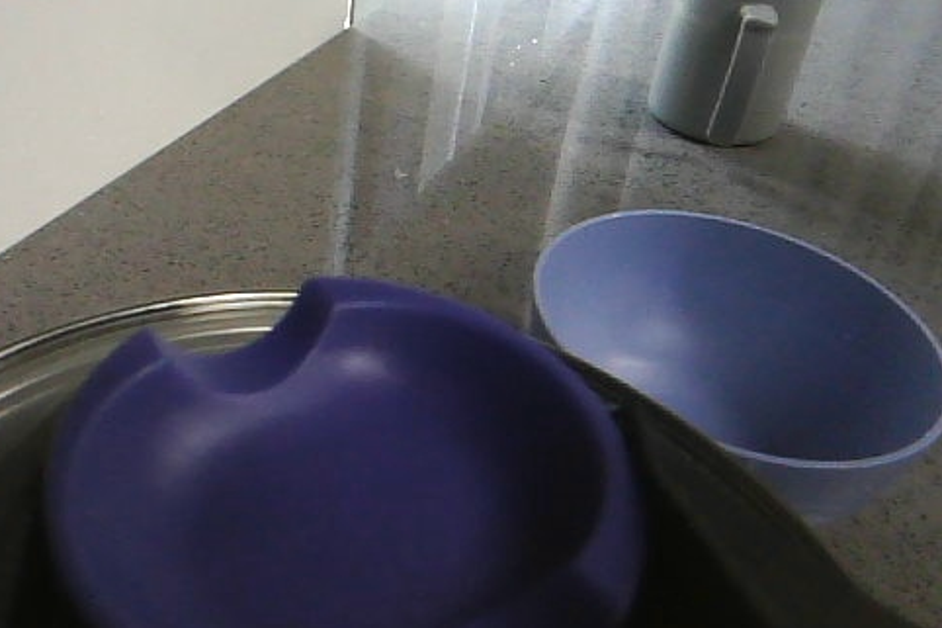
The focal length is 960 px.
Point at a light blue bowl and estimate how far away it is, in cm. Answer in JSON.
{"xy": [776, 349], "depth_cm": 40.8}
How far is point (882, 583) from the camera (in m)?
0.35
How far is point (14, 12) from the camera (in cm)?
41.7
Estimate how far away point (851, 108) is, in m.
0.71
